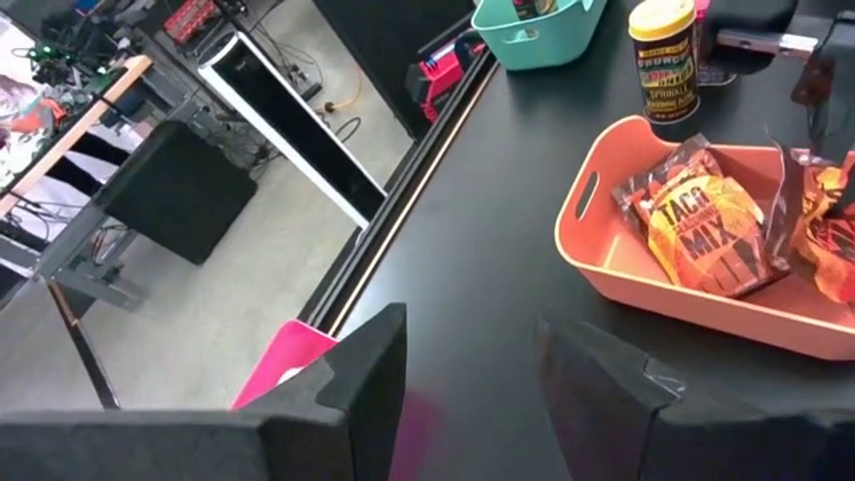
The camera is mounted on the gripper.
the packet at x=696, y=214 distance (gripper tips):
28.9 centimetres.
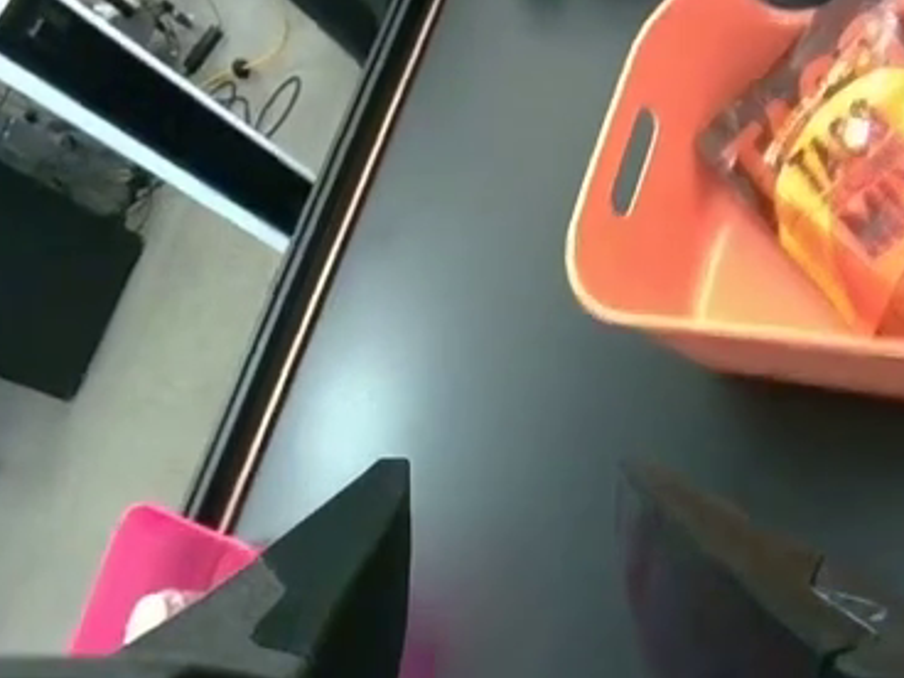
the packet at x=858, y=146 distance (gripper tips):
23.4 centimetres.
